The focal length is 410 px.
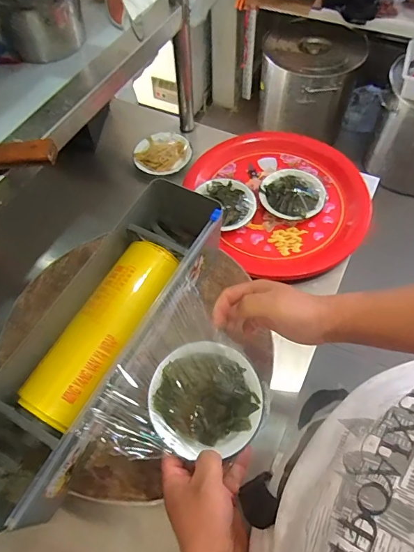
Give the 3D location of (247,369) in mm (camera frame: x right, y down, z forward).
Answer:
(49, 114, 501)

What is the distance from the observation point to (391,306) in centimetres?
44.9

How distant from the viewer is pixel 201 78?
195.8 centimetres

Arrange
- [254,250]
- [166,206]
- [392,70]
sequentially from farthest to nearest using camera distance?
[392,70] → [254,250] → [166,206]

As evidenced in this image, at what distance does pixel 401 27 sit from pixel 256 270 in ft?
4.973

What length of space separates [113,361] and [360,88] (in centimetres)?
197.0

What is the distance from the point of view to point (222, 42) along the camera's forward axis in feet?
5.954

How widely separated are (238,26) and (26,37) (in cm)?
146.3

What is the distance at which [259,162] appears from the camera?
906 millimetres

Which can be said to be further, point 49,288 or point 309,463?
point 49,288

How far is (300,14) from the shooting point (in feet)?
5.571

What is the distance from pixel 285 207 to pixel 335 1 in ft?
3.911

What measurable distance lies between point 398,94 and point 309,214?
107.1 centimetres

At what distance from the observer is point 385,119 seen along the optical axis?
172.1 centimetres

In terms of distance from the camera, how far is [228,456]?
0.457m

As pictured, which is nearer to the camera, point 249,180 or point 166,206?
point 166,206

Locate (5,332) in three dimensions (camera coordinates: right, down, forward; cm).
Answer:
(-32.5, 9.0, 64.5)

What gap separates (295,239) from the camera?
80.2 cm

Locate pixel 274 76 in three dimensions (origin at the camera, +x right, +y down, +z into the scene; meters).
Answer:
(0.286, -0.852, 1.719)

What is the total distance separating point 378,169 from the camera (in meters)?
1.866

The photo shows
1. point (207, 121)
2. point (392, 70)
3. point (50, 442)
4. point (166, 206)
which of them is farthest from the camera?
point (207, 121)

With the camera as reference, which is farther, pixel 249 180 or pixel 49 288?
pixel 249 180

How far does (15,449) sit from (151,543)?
0.832 ft
